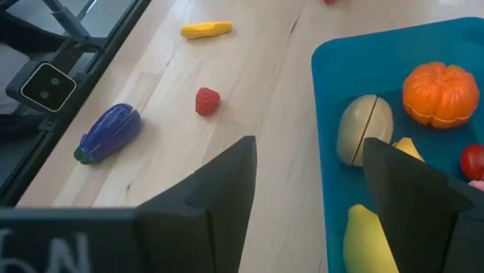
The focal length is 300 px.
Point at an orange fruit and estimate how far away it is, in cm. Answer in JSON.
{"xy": [442, 94], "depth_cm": 20.9}
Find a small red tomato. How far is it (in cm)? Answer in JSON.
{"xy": [480, 162], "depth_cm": 20.2}
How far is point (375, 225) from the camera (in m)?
0.183
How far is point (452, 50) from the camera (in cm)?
22.8
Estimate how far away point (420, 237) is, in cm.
7.1
